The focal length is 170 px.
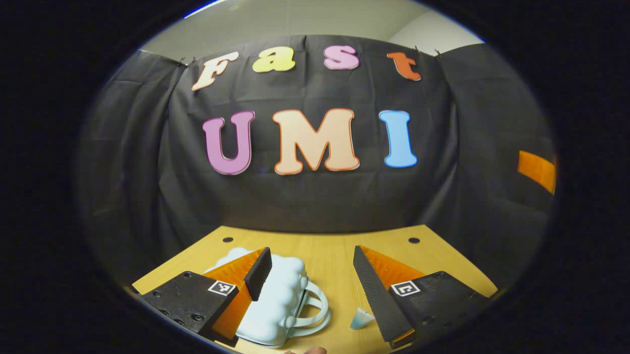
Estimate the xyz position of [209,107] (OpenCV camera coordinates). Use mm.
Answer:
(-499, -374, 577)

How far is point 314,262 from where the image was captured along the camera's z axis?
1.466ft

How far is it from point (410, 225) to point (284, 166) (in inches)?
24.95

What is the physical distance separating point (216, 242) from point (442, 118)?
1194 millimetres

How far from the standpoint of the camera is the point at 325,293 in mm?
300

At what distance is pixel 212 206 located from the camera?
65.0 cm

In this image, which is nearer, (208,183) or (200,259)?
(200,259)

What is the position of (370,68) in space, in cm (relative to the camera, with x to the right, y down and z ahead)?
(23.7, -53.0, 51.8)

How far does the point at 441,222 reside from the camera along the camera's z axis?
563 mm

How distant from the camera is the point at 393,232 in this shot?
0.591 meters

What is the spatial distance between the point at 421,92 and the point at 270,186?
819mm

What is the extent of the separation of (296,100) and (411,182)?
0.597 meters

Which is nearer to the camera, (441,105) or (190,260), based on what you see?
(190,260)

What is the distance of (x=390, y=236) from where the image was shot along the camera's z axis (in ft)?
1.860

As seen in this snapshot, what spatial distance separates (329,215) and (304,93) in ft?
1.836

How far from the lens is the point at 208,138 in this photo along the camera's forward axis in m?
0.579

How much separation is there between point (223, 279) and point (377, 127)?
0.645 meters

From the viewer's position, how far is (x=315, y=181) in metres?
0.594

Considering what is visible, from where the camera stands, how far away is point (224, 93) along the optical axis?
1.846ft

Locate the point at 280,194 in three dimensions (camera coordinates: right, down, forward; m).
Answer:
(-0.132, 0.075, 0.612)
